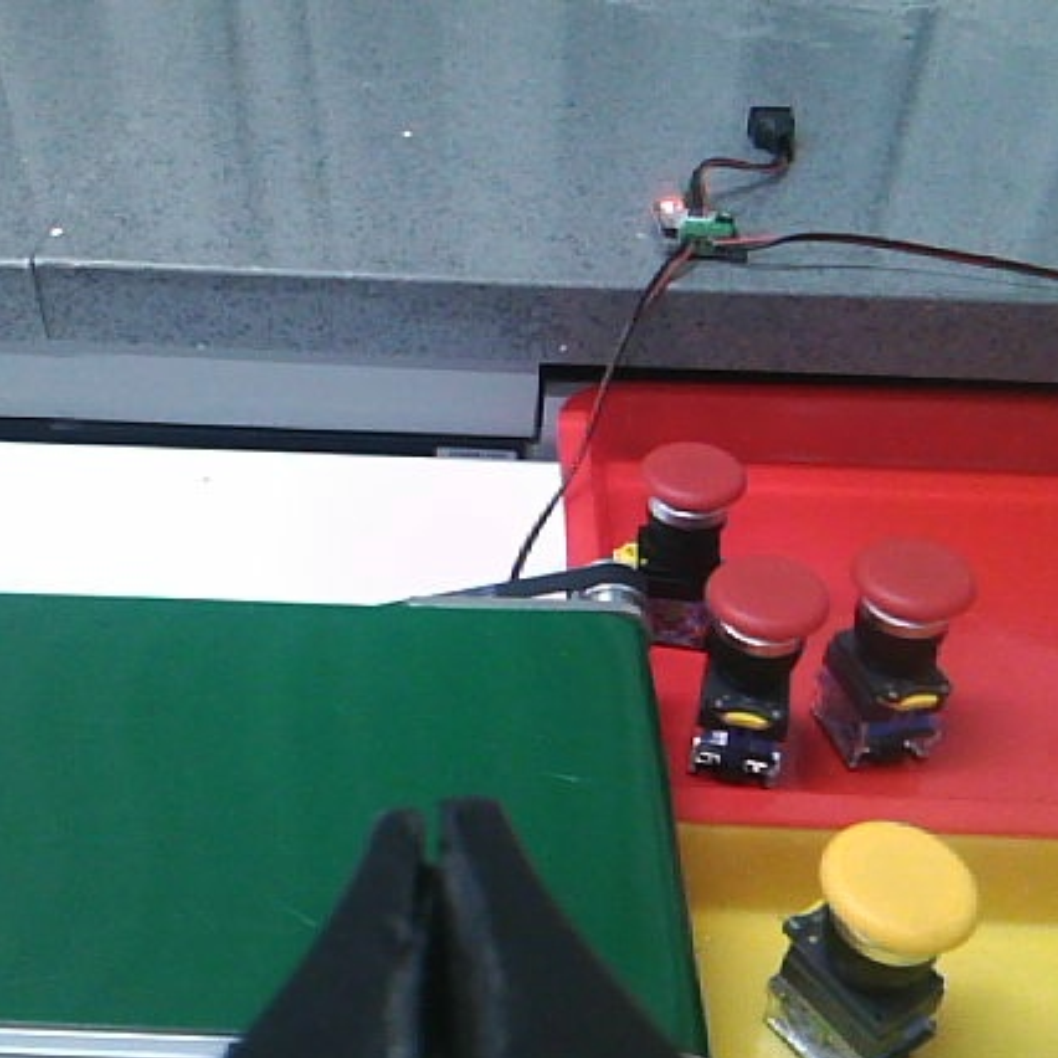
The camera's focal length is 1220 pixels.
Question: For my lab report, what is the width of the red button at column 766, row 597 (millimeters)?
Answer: Approximately 37 millimeters.

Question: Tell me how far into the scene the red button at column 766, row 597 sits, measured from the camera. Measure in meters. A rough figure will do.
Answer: It's 0.38 meters away.

